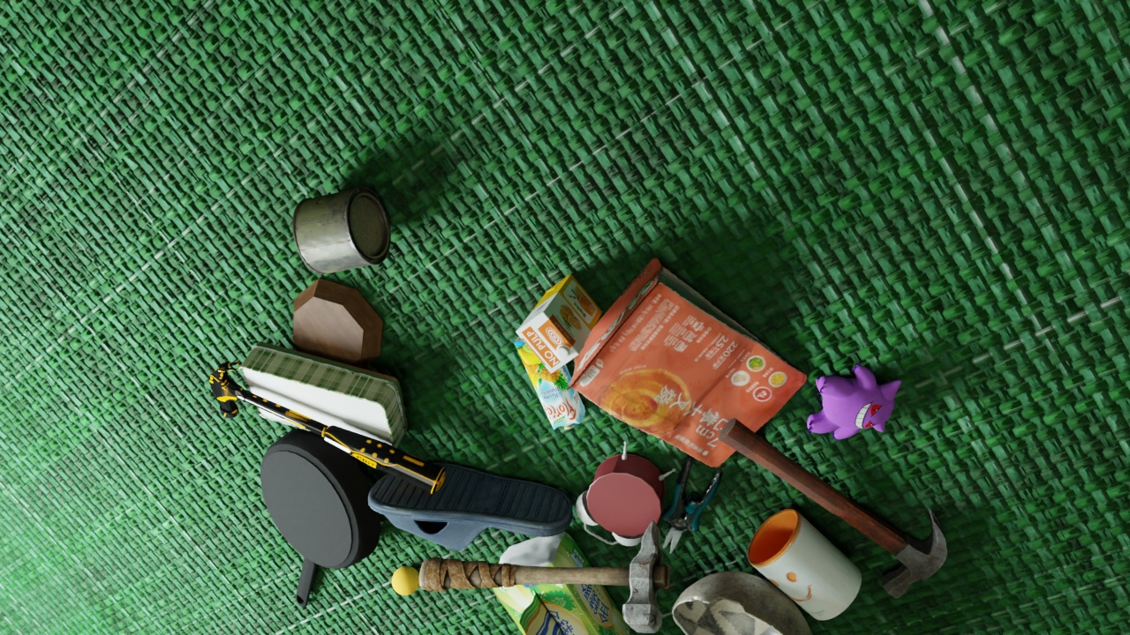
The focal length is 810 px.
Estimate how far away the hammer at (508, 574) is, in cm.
97.9
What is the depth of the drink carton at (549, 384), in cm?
96.5
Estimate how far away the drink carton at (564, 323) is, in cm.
88.5
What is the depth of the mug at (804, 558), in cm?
95.2
